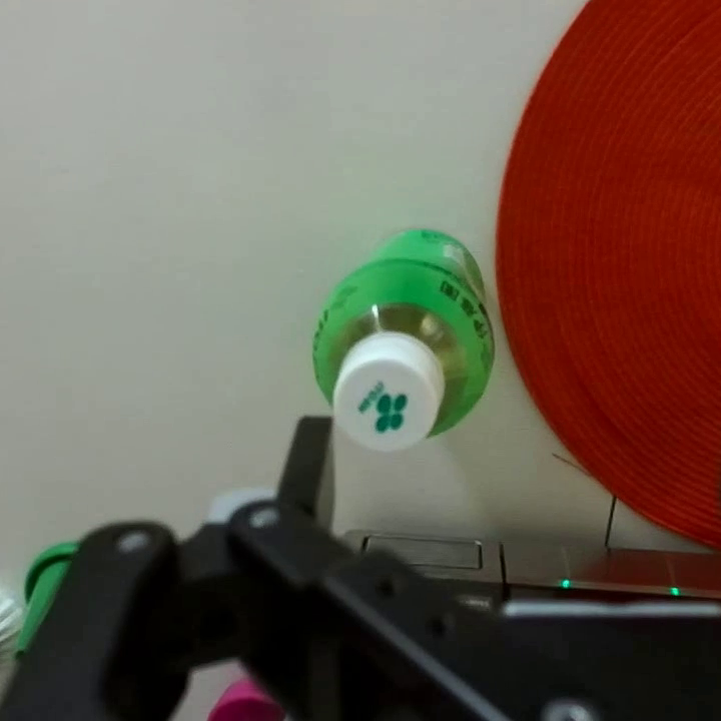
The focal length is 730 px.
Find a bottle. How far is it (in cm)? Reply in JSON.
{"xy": [404, 341], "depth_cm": 20.6}
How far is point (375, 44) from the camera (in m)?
0.372
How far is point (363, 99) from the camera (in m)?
0.379
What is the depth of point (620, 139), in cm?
37.3
